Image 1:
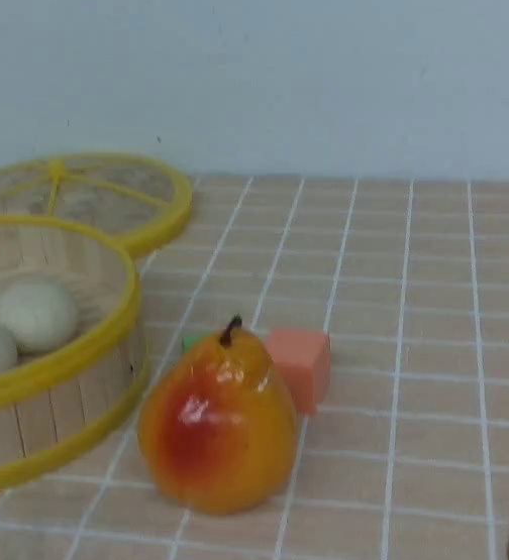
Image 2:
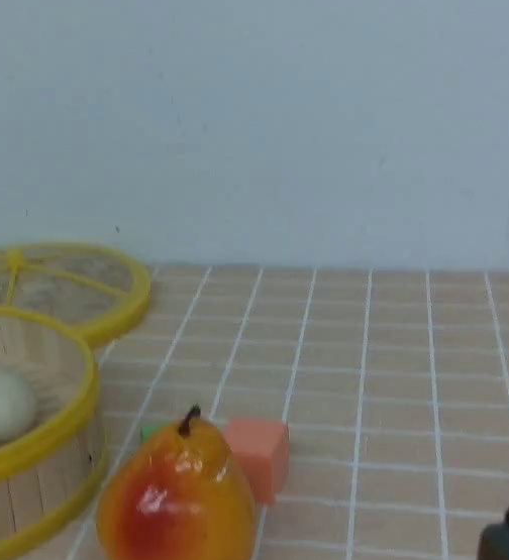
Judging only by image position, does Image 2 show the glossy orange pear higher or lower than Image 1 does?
lower
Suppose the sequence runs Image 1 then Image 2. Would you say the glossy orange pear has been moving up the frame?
no
